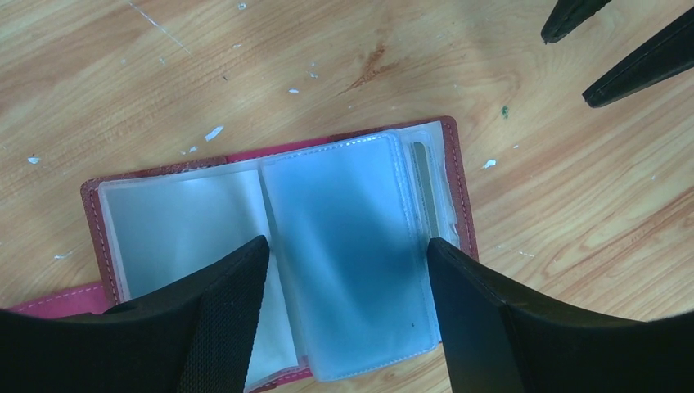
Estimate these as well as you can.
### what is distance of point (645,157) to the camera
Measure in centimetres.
Point (645,157) sits about 17.8 centimetres away.

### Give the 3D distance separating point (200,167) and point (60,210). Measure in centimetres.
About 5.8 centimetres.

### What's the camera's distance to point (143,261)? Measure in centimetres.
Roughly 14.3 centimetres from the viewpoint.

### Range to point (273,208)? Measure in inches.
Around 5.5 inches.

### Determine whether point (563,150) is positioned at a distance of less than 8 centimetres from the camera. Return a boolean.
False

